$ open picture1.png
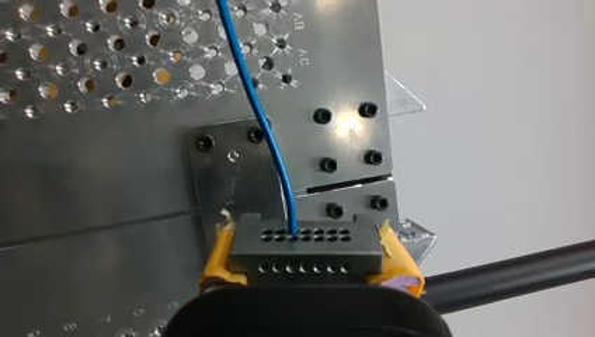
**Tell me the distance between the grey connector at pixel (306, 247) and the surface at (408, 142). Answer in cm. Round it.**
21 centimeters

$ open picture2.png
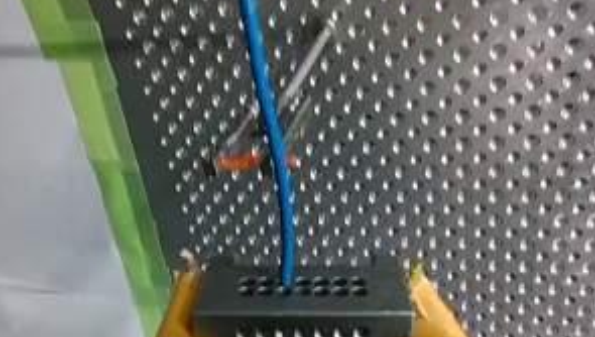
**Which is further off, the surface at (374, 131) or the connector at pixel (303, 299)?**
the surface at (374, 131)

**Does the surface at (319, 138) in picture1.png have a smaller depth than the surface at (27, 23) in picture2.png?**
yep

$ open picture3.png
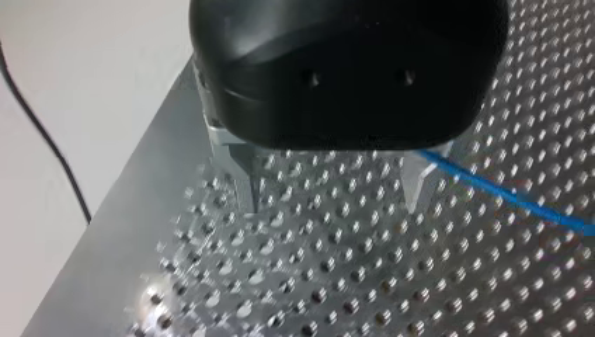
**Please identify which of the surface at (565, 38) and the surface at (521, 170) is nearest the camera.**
the surface at (521, 170)

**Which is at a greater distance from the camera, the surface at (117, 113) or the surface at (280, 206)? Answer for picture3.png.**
the surface at (117, 113)

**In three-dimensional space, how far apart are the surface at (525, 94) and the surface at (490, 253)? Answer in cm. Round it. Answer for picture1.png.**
13 centimeters

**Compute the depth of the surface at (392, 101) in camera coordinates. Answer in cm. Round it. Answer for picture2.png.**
39 centimeters

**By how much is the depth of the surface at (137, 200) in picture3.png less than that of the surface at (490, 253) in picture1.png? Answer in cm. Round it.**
6 centimeters

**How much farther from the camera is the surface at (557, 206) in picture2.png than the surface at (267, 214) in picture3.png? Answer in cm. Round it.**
11 centimeters

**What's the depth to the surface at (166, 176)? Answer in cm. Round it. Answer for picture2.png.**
46 centimeters

